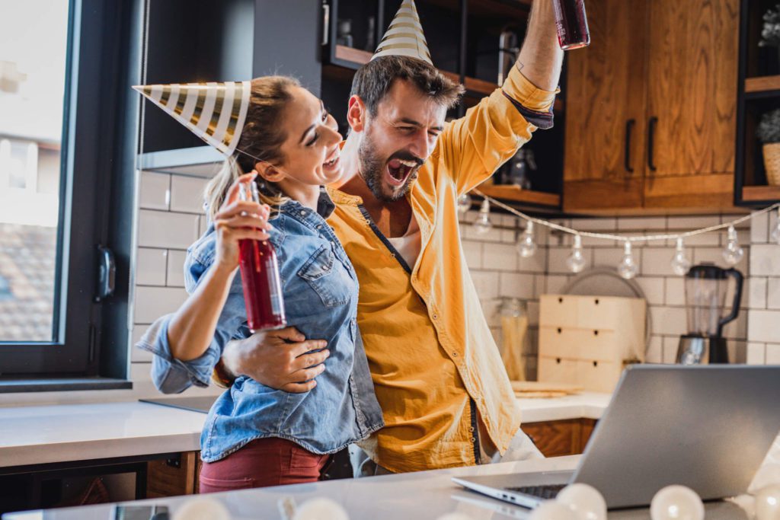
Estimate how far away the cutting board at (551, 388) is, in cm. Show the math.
Edge pixels: (512, 389), (583, 389)
Real size ~ 24.7 cm
Size in pixels = 583 - 512 = 71 px
Focal length ~ 890 px
Distance from the camera = focal length * real size / size in pixels = 890 * 24.7 / 71 = 309.6 cm
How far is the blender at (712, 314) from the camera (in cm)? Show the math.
Edge pixels: (714, 263), (703, 363)
Real size ~ 36.2 cm
Size in pixels = sqrt((714 - 703)**2 + (363 - 263)**2) = 101 px
Distance from the camera = focal length * real size / size in pixels = 890 * 36.2 / 101 = 319.0 cm
